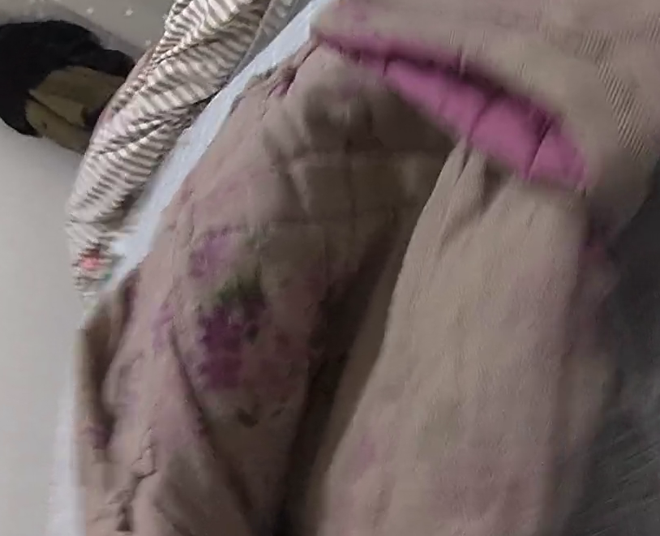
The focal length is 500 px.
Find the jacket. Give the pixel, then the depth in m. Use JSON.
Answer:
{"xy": [372, 404], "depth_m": 0.124}

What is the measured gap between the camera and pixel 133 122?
101.0cm

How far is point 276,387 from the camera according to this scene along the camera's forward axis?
0.163 m

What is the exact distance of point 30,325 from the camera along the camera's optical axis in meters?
1.714

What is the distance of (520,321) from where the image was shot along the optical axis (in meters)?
0.092

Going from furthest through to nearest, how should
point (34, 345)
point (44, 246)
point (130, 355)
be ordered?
point (44, 246)
point (34, 345)
point (130, 355)

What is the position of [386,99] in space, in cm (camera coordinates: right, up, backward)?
(1.8, 6.2, -17.6)

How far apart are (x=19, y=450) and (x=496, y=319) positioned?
180.8 centimetres

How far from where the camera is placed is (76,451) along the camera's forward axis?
1.763 feet

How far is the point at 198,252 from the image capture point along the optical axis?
0.562ft

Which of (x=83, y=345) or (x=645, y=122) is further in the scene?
(x=83, y=345)

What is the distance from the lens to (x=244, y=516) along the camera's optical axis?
0.155m

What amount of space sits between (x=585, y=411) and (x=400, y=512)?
4.5 cm

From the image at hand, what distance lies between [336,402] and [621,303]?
0.332 feet

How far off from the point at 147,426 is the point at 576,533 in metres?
0.141

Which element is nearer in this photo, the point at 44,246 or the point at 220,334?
the point at 220,334

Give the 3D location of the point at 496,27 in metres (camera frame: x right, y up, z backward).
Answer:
(0.040, 0.068, -0.119)

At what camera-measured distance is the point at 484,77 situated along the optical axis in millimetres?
121
